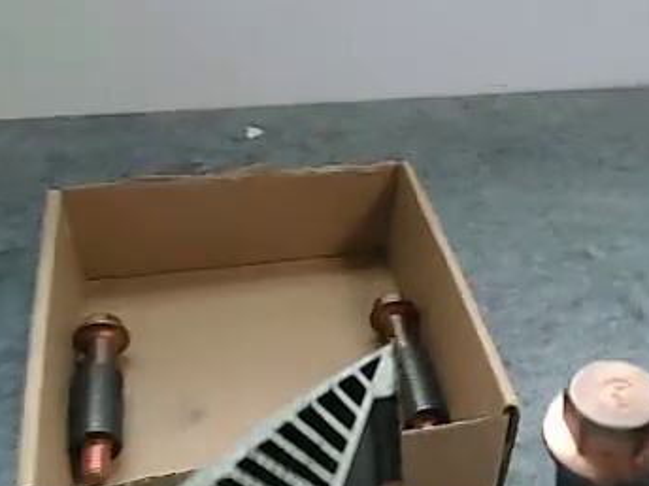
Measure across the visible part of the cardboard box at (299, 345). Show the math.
Actual size ≈ 15.1 cm
Edges: (26, 394), (479, 313)
Size in pixels = sqrt((479 - 26)^2 + (394 - 313)^2) = 460 px
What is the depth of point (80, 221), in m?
0.357
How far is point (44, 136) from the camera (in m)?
0.460
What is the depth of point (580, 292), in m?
0.408
